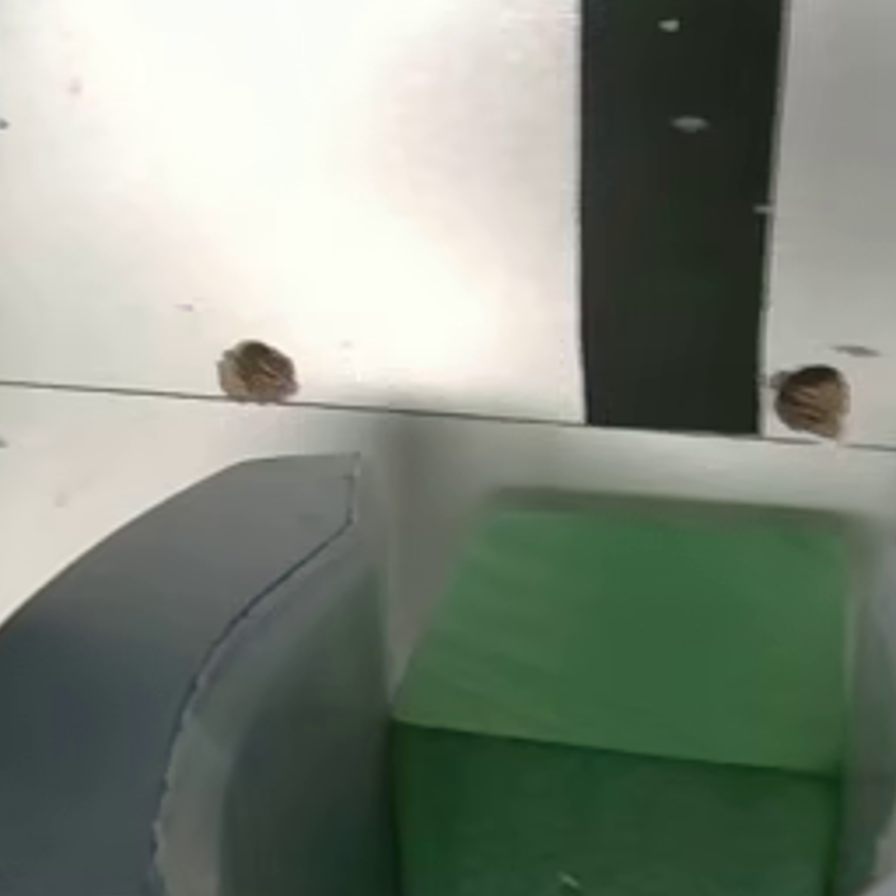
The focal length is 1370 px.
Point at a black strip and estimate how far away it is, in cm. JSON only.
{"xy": [684, 85], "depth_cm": 13.5}
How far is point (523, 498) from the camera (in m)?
0.166
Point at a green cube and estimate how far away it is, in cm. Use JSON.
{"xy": [638, 768], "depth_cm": 11.5}
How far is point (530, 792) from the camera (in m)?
0.118
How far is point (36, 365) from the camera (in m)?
0.175
